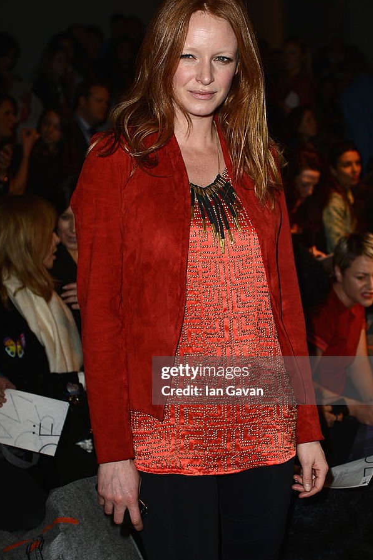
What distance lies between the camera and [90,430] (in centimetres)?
217

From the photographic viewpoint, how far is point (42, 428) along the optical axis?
2.00 meters

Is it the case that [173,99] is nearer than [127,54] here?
Yes

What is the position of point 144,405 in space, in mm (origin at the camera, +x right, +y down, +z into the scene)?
(-73, 220, 1203)

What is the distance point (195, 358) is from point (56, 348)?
1548 millimetres

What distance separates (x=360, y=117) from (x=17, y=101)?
2993mm

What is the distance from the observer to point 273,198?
1334mm

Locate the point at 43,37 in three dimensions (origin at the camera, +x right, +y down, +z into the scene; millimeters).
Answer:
(-1377, -2333, 6608)

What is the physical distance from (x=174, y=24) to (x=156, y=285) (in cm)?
46

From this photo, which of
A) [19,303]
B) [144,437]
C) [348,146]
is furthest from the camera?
[348,146]

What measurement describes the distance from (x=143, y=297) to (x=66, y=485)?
743mm

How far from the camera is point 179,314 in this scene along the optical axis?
1.19 metres

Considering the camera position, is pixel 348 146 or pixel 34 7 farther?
pixel 34 7

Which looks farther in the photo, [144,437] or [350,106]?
[350,106]

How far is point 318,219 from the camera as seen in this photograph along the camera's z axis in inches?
168

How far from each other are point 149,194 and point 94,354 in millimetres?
293

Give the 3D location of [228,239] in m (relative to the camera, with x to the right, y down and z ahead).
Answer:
(0.08, -0.07, 1.26)

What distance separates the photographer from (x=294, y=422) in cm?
132

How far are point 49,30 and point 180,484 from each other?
6234mm

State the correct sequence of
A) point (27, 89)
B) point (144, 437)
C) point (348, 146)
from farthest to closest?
point (27, 89)
point (348, 146)
point (144, 437)

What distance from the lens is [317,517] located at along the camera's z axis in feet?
6.91

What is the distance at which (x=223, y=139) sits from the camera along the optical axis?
1373 mm

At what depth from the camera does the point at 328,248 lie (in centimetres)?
439
